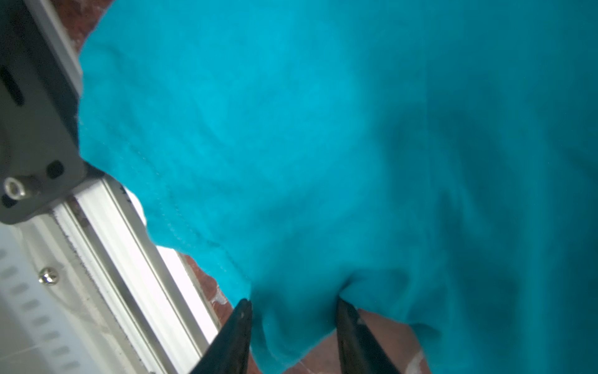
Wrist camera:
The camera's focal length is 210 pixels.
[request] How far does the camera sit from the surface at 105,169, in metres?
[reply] 0.094 metres.
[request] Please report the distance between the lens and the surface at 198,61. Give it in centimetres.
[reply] 8.0 centimetres.
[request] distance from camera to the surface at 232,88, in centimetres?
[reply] 8.1 centimetres.
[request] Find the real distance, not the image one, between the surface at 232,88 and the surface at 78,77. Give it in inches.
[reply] 2.9 inches.
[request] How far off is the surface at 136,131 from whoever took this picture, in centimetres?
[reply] 9.2 centimetres.
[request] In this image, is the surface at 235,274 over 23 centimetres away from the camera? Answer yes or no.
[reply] No.
